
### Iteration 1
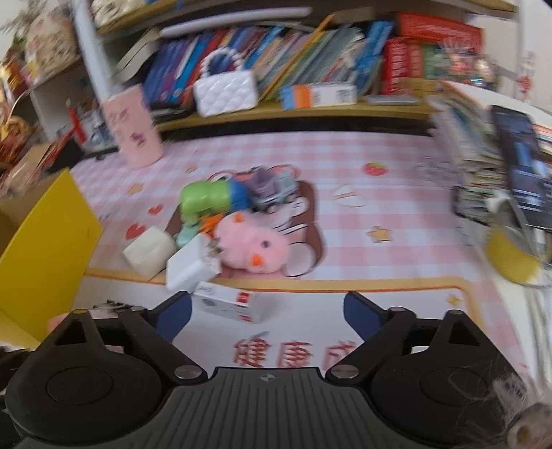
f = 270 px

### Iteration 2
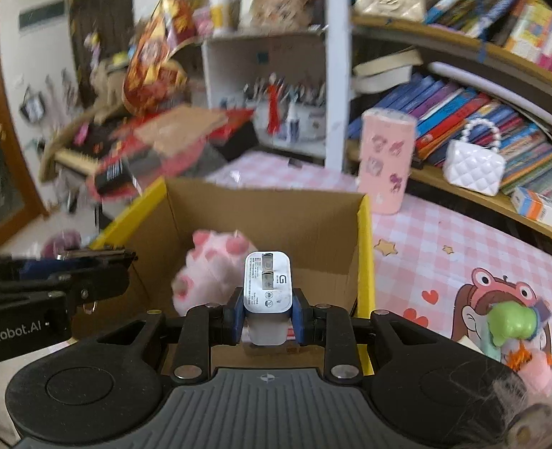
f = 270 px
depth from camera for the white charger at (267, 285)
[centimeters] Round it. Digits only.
12

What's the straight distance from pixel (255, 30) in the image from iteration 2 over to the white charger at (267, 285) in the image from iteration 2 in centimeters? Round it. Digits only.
52

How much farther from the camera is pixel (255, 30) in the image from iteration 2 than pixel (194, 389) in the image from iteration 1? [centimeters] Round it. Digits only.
38

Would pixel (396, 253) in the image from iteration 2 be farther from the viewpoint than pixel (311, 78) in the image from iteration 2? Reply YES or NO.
NO

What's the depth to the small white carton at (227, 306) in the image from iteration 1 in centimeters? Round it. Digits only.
22

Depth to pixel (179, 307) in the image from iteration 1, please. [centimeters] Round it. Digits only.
11

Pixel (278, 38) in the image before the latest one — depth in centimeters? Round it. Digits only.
46

